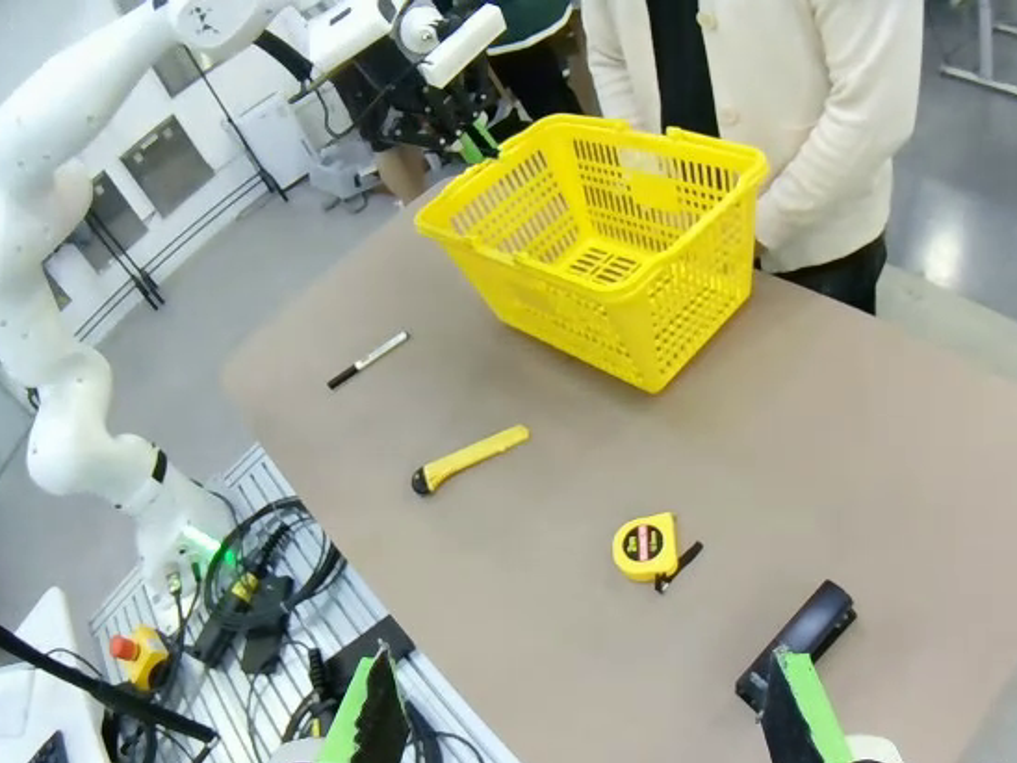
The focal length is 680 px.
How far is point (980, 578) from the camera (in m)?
0.51
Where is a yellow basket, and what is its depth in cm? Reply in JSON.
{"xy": [604, 236], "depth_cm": 90.6}
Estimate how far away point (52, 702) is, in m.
0.84
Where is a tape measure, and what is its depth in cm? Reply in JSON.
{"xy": [644, 552], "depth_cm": 60.8}
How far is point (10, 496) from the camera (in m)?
2.99
